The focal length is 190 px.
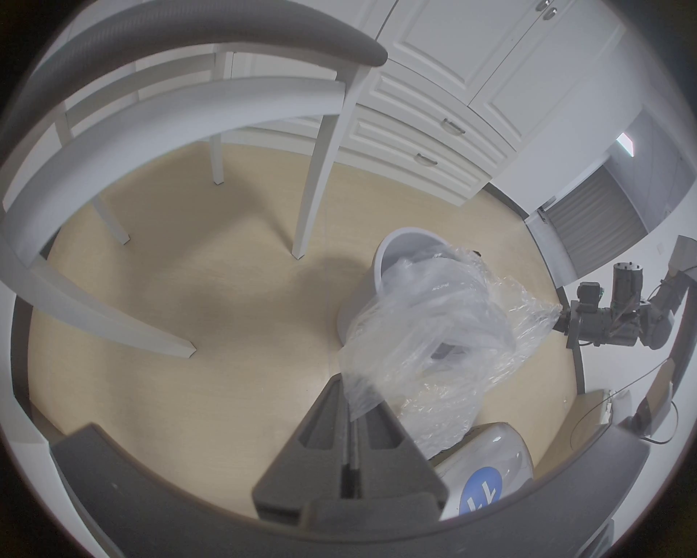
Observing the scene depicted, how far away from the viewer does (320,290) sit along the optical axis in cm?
45.5

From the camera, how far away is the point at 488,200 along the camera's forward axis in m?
1.337

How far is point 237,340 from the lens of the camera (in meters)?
0.341

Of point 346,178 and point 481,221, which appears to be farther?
point 481,221

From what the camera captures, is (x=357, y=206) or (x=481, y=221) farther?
(x=481, y=221)

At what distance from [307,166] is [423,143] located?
472mm

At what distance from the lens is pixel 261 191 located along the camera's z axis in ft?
1.714

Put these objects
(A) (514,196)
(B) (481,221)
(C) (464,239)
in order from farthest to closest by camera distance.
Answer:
(A) (514,196) > (B) (481,221) > (C) (464,239)

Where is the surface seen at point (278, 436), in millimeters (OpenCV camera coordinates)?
(-136, 305, 284)

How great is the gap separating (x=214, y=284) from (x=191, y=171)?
44.2cm

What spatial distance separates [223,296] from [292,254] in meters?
0.194

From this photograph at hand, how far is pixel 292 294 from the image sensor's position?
427 mm

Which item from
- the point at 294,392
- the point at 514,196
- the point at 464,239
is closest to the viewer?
the point at 294,392

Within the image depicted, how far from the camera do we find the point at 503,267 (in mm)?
899

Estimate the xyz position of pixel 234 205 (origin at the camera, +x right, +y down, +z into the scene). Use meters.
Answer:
(-0.326, -0.210, 0.467)

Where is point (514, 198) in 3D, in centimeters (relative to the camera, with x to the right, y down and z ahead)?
(174.7, -84.3, 147.4)

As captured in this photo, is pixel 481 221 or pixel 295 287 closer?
pixel 295 287

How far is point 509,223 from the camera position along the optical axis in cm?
134.0

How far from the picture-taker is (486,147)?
23.48 inches

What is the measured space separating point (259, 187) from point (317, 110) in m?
0.465

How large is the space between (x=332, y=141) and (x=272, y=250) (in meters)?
0.315

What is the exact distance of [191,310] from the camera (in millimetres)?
326

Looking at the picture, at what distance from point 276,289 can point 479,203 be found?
1.497 meters
